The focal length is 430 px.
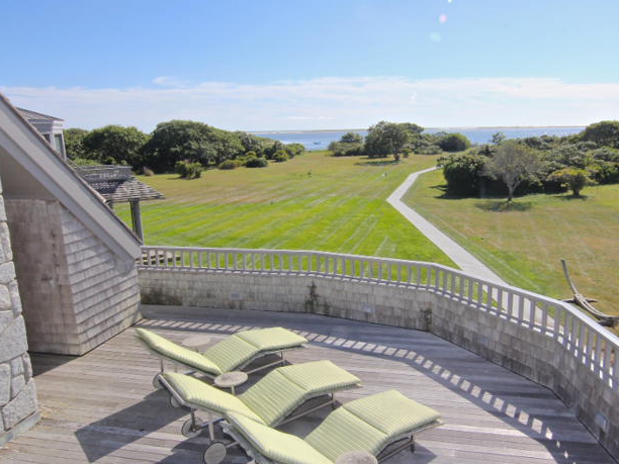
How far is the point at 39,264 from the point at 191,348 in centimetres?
280

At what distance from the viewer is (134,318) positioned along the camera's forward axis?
864cm

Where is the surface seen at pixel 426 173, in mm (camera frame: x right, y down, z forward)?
(12350, -6210, 44901)

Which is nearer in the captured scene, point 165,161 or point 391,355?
point 391,355

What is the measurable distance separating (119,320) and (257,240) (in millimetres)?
10983

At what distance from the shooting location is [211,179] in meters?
43.9

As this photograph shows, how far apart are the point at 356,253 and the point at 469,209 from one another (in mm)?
13073

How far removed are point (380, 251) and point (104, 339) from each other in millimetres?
11429

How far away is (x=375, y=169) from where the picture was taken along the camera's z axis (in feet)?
165

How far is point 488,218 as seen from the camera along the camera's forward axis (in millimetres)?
24023

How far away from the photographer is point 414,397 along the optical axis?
5.66 meters

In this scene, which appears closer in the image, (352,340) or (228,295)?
(352,340)

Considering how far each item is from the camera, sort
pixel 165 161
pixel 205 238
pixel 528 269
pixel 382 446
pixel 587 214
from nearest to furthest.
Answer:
pixel 382 446
pixel 528 269
pixel 205 238
pixel 587 214
pixel 165 161

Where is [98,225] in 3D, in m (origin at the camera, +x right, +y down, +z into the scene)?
(-3.65, -0.11, 7.48)

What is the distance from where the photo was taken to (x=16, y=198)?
6902 mm

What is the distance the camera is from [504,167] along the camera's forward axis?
28.9 m

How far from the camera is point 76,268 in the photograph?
710 cm

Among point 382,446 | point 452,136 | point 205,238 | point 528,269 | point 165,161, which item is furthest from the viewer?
point 452,136

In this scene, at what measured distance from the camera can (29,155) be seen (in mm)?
6121

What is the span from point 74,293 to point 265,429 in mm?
4647

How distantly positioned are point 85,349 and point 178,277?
2.51 metres

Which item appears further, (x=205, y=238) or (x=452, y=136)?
(x=452, y=136)

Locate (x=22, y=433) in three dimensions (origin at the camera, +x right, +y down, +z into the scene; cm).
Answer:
(-339, 238, 515)
